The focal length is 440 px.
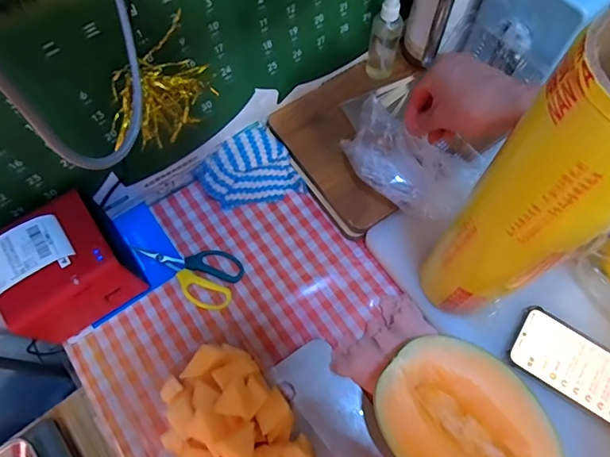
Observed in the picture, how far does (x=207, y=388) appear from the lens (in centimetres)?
47.6

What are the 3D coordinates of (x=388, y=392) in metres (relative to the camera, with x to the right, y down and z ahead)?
(0.085, 0.167, 0.449)

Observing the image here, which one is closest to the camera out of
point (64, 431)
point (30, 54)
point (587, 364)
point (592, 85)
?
point (592, 85)

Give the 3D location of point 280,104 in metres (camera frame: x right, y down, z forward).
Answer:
(-0.034, -0.176, 0.625)

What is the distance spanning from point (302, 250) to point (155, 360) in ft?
0.746

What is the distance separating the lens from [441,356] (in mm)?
457

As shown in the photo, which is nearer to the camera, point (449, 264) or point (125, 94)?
point (125, 94)

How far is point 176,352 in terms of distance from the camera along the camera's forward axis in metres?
0.538

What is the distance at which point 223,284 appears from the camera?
1.868 feet

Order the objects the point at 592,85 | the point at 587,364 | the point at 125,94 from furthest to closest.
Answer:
1. the point at 587,364
2. the point at 125,94
3. the point at 592,85

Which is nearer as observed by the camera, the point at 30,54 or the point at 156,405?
the point at 30,54

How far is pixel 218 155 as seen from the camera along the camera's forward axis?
61.7 cm

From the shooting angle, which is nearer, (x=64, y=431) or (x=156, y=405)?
(x=156, y=405)

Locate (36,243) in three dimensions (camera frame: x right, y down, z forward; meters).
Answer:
(-0.276, 0.015, 0.453)

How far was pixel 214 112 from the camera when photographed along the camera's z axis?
56.5cm

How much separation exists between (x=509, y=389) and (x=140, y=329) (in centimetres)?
42.5

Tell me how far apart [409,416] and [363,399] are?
0.080 m

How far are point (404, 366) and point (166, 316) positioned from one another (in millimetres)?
296

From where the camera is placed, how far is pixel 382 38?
0.593 m

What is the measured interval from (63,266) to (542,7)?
0.575 metres

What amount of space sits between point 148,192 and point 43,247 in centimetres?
17.0

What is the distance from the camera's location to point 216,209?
61.6 centimetres

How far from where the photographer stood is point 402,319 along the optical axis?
52.8 cm
